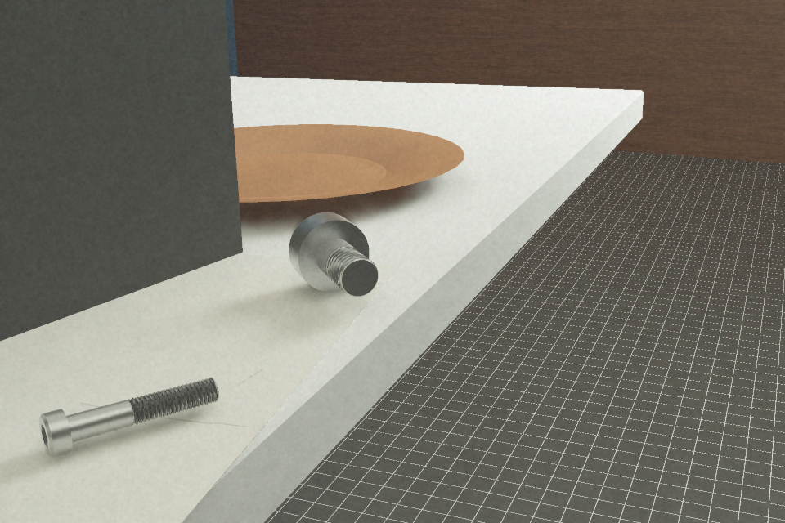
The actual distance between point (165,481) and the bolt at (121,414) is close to 3 centimeters.
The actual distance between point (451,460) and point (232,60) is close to 328 centimeters.
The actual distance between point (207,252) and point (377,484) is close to 104 centimeters.
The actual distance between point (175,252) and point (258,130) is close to 28 centimeters.
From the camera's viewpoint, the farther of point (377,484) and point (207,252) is point (377,484).
